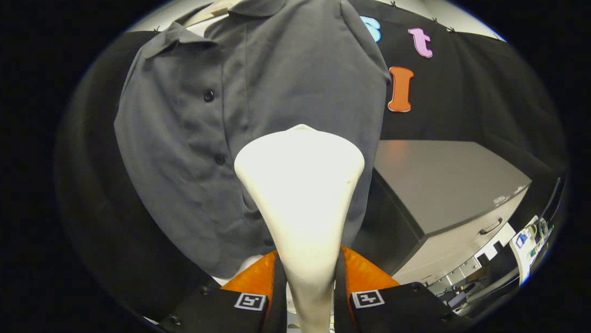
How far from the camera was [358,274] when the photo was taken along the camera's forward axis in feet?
0.27

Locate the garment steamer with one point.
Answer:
(301, 191)

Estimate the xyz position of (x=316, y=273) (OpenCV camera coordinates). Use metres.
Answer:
(0.012, 0.081, 0.094)

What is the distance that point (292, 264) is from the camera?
0.325 feet

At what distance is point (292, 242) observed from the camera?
10.3 cm

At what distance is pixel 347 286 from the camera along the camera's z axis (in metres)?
0.07

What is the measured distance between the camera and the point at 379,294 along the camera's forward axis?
5.5 centimetres

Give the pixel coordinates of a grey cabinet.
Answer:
(445,187)

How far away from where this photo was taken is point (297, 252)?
0.10 m

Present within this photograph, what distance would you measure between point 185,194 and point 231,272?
0.876 feet

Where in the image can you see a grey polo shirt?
[262,99]

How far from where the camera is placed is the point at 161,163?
0.19m

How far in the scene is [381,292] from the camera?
56 mm

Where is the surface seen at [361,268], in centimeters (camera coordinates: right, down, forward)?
(4.1, 7.6, 8.8)

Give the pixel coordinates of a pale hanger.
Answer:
(219,5)

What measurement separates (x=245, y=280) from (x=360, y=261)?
0.255 ft
